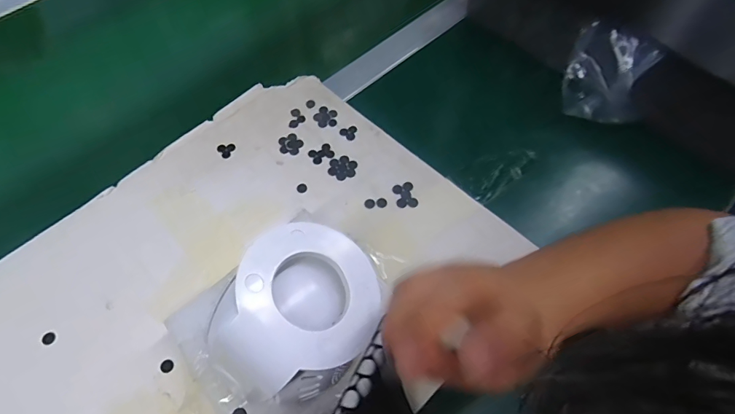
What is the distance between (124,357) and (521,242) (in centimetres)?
36.1

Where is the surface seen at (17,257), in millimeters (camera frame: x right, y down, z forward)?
(-322, 46, 341)

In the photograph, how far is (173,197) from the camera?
1.271 ft

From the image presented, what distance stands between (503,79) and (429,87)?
10.5cm

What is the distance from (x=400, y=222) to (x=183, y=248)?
8.08 inches

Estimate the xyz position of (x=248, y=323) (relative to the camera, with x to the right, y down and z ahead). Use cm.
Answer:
(-6.4, 6.2, 21.0)

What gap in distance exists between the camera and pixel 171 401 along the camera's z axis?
0.983 feet

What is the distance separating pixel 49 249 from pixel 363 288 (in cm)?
30.9

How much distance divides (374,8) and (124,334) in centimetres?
136.7

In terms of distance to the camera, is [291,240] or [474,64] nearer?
[291,240]

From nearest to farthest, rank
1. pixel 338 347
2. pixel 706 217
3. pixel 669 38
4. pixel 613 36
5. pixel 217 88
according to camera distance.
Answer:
pixel 338 347 < pixel 706 217 < pixel 613 36 < pixel 669 38 < pixel 217 88

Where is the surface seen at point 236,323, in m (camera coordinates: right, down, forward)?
(-0.071, 0.062, 0.210)

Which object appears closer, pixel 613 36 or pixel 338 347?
pixel 338 347

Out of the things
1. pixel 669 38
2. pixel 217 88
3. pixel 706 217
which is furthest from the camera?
pixel 217 88

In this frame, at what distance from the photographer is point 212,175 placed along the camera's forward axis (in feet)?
1.329

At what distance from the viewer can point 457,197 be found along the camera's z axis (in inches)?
16.26

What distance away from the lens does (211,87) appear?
1.071m

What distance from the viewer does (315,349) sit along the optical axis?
0.711ft

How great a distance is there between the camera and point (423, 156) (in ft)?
2.108

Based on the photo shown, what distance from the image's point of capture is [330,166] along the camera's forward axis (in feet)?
1.385

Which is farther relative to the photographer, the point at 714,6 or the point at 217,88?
the point at 217,88

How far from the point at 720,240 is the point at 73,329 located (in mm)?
486

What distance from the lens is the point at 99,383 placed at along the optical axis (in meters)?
0.304
